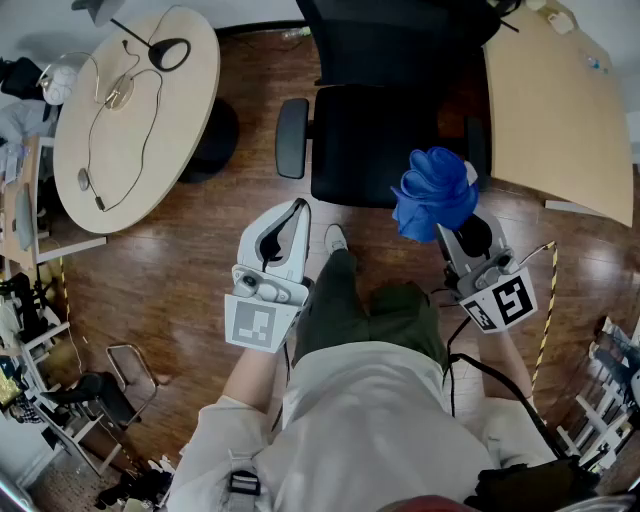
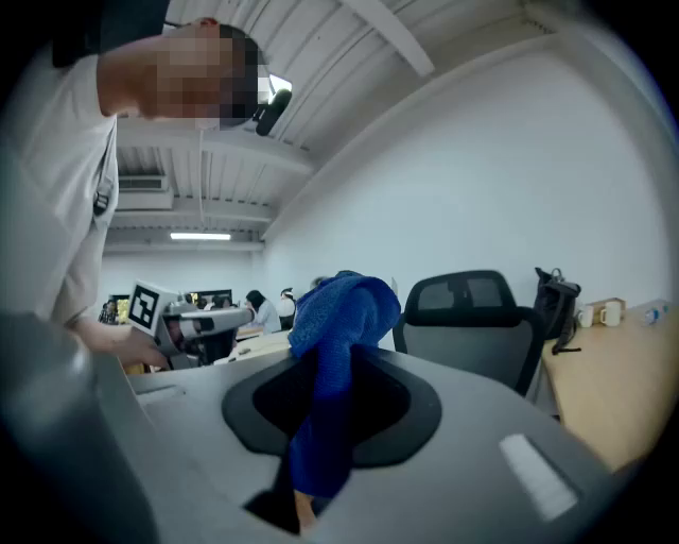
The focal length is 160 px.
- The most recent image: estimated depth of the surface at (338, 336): 10 cm
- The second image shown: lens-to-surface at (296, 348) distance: 9 cm
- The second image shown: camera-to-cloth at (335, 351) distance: 9 cm
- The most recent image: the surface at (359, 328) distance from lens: 10 cm
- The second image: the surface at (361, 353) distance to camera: 9 cm
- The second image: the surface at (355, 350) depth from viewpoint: 9 cm
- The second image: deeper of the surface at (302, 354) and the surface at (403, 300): the surface at (403, 300)
